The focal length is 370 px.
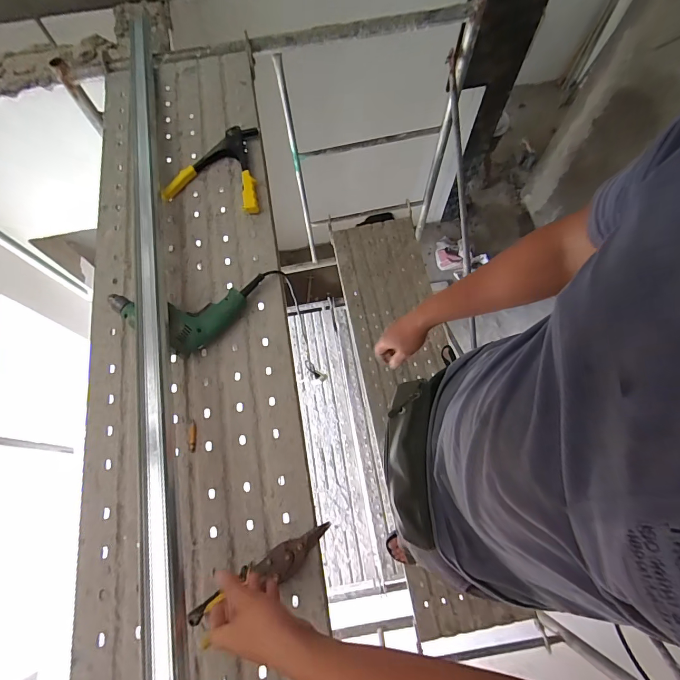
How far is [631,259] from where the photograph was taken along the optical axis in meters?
0.253

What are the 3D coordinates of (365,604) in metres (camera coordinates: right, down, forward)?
(0.132, 1.396, 1.954)

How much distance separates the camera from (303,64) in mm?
1122

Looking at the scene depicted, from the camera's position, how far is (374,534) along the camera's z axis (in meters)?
2.061

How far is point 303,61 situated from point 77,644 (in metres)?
1.441

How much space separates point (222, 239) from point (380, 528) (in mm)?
1835

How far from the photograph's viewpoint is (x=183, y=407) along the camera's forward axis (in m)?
0.701

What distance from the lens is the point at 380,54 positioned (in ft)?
3.844

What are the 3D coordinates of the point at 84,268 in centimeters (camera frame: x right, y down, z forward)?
(-150.4, -42.3, 217.9)

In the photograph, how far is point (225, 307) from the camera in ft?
2.401

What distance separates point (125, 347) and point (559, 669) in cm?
152.8

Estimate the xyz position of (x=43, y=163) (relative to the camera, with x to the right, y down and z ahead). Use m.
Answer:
(-1.171, -0.698, 1.464)

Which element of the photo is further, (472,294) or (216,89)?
(216,89)

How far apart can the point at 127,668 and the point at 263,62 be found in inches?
56.09

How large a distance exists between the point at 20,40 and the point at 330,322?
6.000ft

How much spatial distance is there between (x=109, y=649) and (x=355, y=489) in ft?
5.543

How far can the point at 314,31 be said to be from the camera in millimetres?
1040

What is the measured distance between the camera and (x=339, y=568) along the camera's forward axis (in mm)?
2016

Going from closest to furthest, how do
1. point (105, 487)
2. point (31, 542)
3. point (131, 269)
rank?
point (105, 487) < point (131, 269) < point (31, 542)

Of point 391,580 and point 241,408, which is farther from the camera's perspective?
point 391,580

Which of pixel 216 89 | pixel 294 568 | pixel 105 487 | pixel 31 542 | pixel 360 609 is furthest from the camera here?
pixel 360 609

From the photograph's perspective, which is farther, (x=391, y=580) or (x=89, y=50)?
(x=391, y=580)

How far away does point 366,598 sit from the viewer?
1980 millimetres
